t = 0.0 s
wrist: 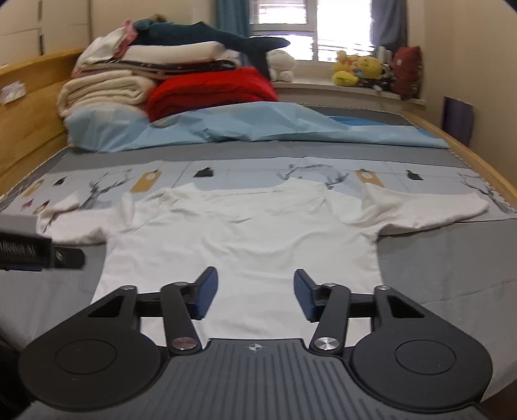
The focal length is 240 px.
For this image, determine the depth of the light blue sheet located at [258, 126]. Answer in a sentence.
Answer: The depth at the light blue sheet located at [258, 126] is 84.2 centimeters.
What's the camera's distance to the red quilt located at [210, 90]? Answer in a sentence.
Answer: The camera sees the red quilt located at [210, 90] at a depth of 83.8 centimeters.
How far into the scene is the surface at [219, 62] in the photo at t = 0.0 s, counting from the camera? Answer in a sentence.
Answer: From the lens, the surface at [219, 62] in the photo at t = 0.0 s is about 88.5 centimeters away.
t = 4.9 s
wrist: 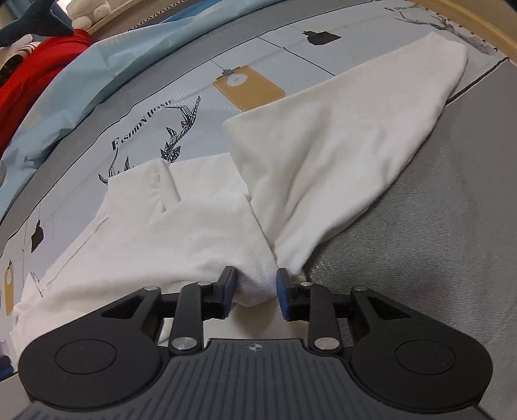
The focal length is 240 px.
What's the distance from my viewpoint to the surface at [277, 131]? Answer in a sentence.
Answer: The photo places the surface at [277, 131] at a depth of 17.4 centimeters.
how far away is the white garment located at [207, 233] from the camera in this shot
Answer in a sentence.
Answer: The photo places the white garment located at [207, 233] at a depth of 17.0 centimeters.
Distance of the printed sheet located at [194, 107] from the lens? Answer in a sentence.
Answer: Along the camera's viewing axis, the printed sheet located at [194, 107] is 30.0 centimeters out.
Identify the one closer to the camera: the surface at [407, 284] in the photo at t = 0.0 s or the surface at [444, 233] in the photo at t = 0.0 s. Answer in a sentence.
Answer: Measured from the camera, the closer of the surface at [407, 284] in the photo at t = 0.0 s and the surface at [444, 233] in the photo at t = 0.0 s is the surface at [407, 284] in the photo at t = 0.0 s.
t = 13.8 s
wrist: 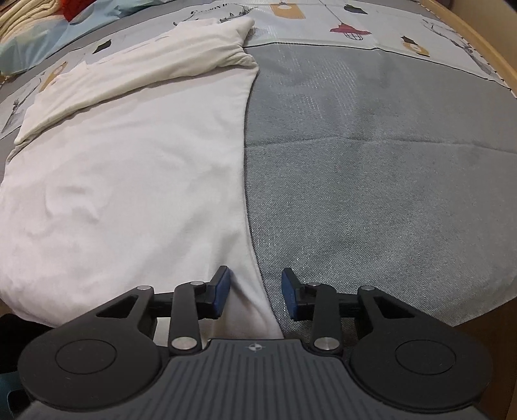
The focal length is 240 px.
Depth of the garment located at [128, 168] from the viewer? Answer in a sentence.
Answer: The distance from the camera to the garment located at [128, 168] comes out to 21.1 centimeters.
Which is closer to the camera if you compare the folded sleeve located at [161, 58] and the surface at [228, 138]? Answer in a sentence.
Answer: Between the folded sleeve located at [161, 58] and the surface at [228, 138], the one more in the foreground is the surface at [228, 138].
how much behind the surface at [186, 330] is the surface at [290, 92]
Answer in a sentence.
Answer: How much farther the surface at [290, 92] is than the surface at [186, 330] from the camera: 17.4 centimeters.
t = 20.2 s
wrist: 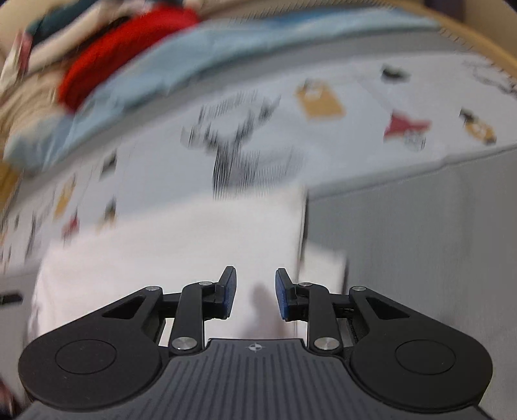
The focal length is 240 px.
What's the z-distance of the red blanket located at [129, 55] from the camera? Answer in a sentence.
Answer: In this image, the depth of the red blanket located at [129, 55] is roughly 54.7 centimeters.
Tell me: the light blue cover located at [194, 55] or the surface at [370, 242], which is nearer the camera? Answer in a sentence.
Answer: Of the light blue cover located at [194, 55] and the surface at [370, 242], the camera is closer to the surface at [370, 242].
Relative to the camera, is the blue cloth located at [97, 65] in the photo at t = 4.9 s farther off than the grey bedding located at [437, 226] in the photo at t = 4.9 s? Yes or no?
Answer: Yes
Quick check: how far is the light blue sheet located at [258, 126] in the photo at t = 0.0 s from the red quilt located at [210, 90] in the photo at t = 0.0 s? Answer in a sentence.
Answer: Taking depth into account, the light blue sheet located at [258, 126] in the photo at t = 0.0 s and the red quilt located at [210, 90] in the photo at t = 0.0 s are 24.9 centimeters apart.
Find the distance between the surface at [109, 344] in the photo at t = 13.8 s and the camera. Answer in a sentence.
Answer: Seen from the camera, the surface at [109, 344] in the photo at t = 13.8 s lies at a depth of 5.0 centimeters.
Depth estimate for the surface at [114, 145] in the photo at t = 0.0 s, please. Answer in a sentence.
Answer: The surface at [114, 145] in the photo at t = 0.0 s appears at a camera distance of 90.2 centimeters.
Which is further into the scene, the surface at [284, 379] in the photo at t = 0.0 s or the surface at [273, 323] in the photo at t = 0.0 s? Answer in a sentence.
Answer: Seen from the camera, of the surface at [284, 379] in the photo at t = 0.0 s and the surface at [273, 323] in the photo at t = 0.0 s the further one is the surface at [273, 323] in the photo at t = 0.0 s.
